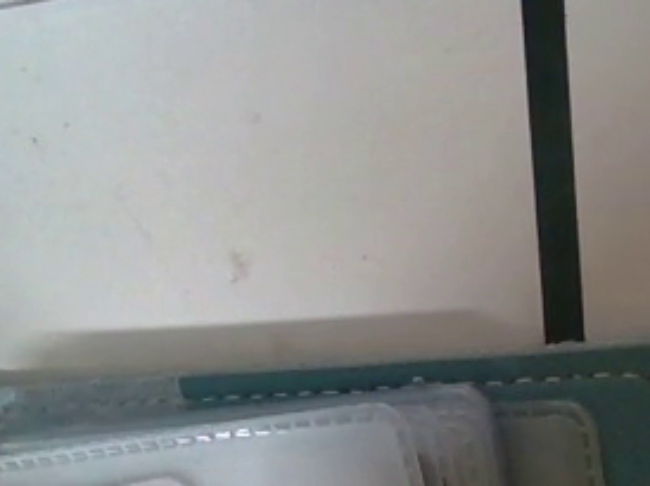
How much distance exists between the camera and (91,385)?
116 mm

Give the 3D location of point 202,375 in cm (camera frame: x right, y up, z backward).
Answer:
(-1.4, -1.5, -10.8)

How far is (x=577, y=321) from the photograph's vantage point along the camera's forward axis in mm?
87

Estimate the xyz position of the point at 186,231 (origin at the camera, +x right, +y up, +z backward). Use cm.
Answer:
(-1.5, 0.1, -10.6)

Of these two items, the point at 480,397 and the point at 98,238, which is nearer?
the point at 480,397

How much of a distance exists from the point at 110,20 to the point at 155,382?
0.040 meters

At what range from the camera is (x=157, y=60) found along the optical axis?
105 mm

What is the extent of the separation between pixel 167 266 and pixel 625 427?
0.054 meters

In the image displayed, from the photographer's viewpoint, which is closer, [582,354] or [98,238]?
[582,354]

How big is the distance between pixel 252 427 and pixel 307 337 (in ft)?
0.042

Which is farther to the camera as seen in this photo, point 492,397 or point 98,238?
point 98,238

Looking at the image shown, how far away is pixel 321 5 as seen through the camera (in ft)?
0.312

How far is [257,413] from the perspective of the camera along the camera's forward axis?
9.6 centimetres

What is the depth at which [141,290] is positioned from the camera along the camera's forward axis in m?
0.111

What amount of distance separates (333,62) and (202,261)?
0.087 feet

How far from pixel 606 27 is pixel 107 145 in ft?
0.183

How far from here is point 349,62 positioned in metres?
0.095

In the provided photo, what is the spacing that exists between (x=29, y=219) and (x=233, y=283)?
0.092 ft

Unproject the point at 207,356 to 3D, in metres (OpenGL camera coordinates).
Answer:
(-0.013, -0.013, -0.108)

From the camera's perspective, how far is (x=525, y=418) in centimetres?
8.6

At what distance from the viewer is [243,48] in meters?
0.100
